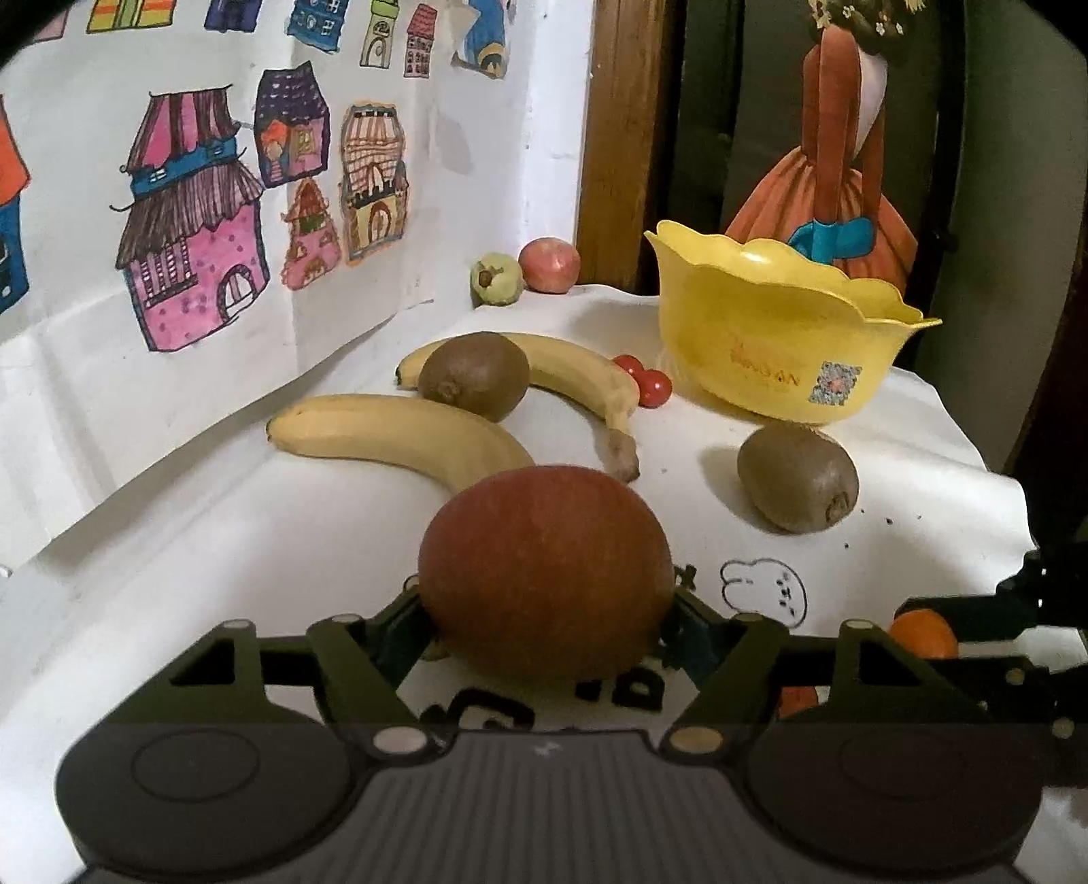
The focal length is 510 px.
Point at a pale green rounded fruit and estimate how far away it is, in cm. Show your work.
Pixel: (496, 274)
Edges: (471, 279), (523, 279)
Apparent size = 523 - 471 = 52 px
Physical size ≈ 5.0 cm
Depth = focal length · physical size / apparent size = 510 · 5.0 / 52 = 49.0 cm
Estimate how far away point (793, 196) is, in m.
0.726
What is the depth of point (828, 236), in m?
0.789
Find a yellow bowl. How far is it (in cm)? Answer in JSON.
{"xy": [791, 338], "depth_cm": 24.8}
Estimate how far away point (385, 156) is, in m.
0.267
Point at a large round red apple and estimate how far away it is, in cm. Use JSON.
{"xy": [545, 569], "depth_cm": 11.2}
